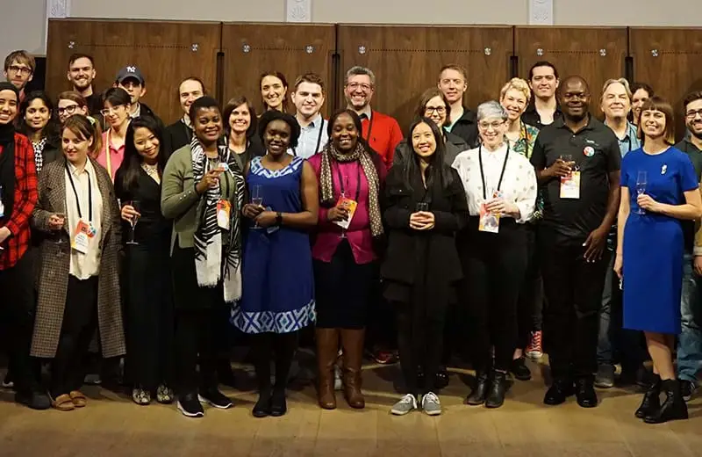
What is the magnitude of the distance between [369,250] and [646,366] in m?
1.85

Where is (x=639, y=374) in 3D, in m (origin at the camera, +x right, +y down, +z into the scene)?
(1.52, 0.77, 4.17)

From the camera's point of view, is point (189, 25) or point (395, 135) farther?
point (189, 25)

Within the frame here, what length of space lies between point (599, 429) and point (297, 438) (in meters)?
1.29

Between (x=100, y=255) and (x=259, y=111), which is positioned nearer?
(x=100, y=255)

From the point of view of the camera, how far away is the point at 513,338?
12.2ft

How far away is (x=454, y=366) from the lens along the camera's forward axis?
4402mm

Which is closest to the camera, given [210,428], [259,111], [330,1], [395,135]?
[210,428]

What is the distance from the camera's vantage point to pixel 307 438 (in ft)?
10.7

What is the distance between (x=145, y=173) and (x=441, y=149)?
1.38 metres

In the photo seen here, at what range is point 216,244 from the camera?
3.46 m

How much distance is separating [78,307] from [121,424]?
0.58 metres

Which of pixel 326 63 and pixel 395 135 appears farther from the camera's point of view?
pixel 326 63

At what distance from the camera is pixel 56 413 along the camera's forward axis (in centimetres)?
356

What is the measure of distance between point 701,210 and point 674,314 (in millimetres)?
487

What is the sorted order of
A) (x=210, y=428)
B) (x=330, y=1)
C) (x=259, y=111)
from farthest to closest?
1. (x=330, y=1)
2. (x=259, y=111)
3. (x=210, y=428)

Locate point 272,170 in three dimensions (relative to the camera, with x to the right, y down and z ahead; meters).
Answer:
(-0.35, -0.26, 3.57)

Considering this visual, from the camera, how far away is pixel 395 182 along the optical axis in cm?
364

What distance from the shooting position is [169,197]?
137 inches

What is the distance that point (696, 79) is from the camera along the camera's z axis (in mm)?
5496

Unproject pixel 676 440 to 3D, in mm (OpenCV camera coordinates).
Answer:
(1346, 875, 3270)

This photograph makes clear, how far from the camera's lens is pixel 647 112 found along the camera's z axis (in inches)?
141

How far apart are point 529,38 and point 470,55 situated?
43 centimetres
